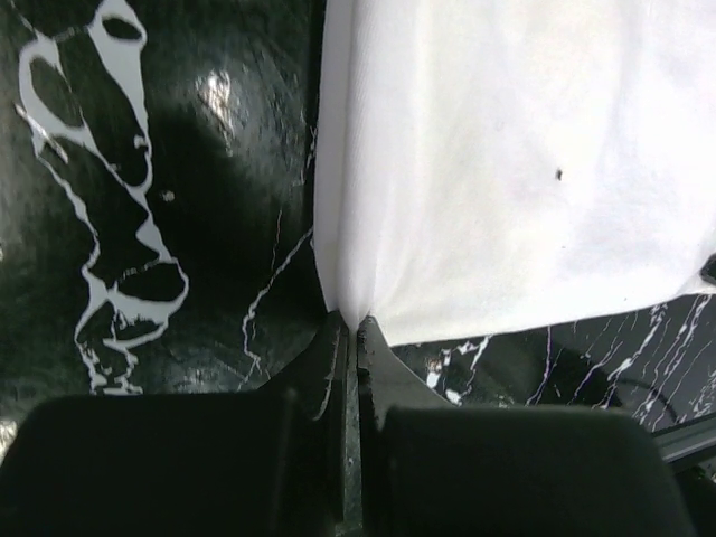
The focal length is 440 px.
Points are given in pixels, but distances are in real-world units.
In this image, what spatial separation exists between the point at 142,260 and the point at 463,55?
0.340ft

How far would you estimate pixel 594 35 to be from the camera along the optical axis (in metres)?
0.14

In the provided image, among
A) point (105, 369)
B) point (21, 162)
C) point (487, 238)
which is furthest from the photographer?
point (487, 238)

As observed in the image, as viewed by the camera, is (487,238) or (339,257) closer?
(339,257)

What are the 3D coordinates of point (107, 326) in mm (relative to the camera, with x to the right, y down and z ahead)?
(-69, 15, 119)

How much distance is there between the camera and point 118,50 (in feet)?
0.31

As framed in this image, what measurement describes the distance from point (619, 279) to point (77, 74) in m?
0.21

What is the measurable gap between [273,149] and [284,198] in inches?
0.57

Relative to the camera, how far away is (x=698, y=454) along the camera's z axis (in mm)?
432

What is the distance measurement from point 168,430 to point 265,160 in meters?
0.10

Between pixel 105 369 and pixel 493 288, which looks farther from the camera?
pixel 493 288

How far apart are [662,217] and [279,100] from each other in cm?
17.7

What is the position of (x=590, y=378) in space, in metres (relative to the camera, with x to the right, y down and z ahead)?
(0.139, 0.064, 0.262)

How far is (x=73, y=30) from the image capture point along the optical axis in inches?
3.53

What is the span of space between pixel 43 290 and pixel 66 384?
0.03 meters

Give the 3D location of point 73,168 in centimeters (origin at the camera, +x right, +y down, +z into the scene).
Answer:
(-6.6, -2.4, 10.0)

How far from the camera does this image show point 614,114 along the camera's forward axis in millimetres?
155

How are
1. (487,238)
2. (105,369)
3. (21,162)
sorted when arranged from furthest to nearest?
(487,238)
(105,369)
(21,162)

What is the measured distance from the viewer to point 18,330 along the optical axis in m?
0.11

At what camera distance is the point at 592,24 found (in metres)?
0.14

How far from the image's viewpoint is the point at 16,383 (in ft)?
0.37

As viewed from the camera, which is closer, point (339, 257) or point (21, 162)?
point (21, 162)

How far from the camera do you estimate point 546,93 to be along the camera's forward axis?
137 mm
